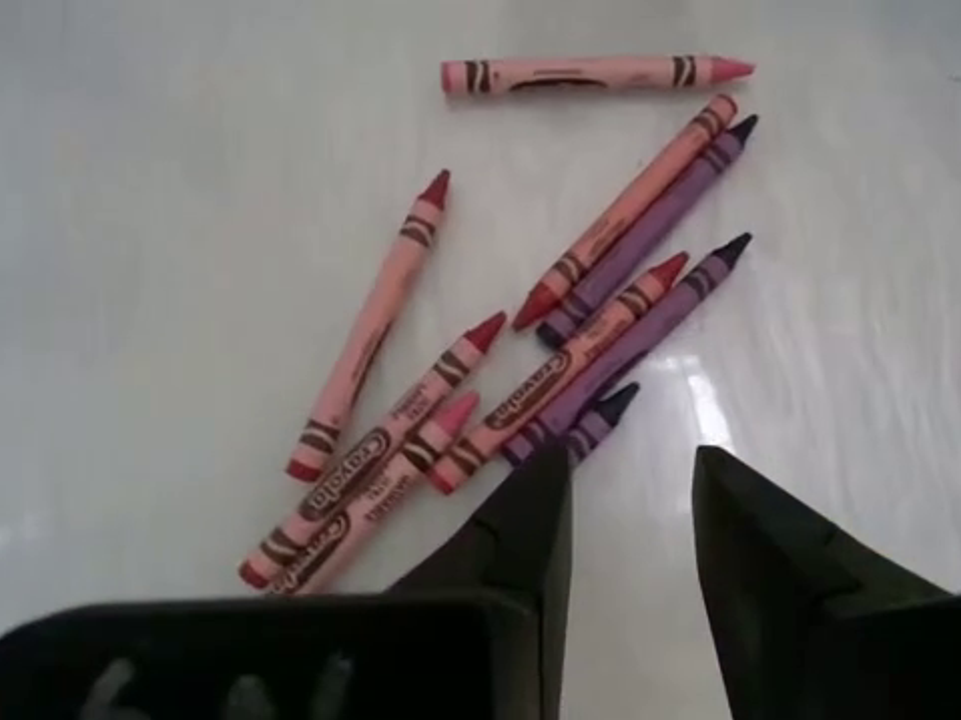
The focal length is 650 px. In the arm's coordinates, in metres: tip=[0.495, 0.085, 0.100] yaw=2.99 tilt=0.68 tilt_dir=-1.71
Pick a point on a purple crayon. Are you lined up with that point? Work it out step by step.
Purple crayon: pixel (572, 426)
Going straight down, the gripper lands at: (613, 511)
Gap right in the picture ≈ -0.010 m
Gap up in the picture ≈ 0.022 m
Picture right, in the arm's axes = (cos(yaw), sin(yaw)) = (cos(2.99), sin(2.99)) = (-0.989, 0.151)
Picture up, in the arm's axes = (-sin(yaw), cos(yaw)) = (-0.151, -0.989)
Move = gap right * picture right + gap up * picture up = -0.010 * (-0.989, 0.151) + 0.022 * (-0.151, -0.989) = (0.007, -0.023) m
Goal = tip + move = (0.495, 0.085) + (0.007, -0.023) = (0.502, 0.062) m
Length of the move = sqrt(0.007^2 + (-0.023)^2) = 0.024 m
Lined up (within 0.02 m)? 0.024 >= 0.02, so no
